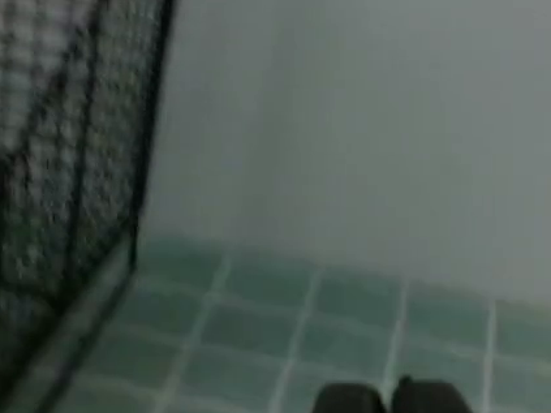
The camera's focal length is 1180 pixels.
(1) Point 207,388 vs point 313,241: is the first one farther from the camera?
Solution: no
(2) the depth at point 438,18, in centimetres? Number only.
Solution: 56.3
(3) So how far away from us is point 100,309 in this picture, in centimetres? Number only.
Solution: 59.7
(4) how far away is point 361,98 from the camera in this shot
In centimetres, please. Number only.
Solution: 59.4
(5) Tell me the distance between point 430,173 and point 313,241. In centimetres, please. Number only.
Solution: 7.9
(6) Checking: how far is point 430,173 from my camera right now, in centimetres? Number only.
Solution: 61.1
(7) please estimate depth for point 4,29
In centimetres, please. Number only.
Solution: 59.7
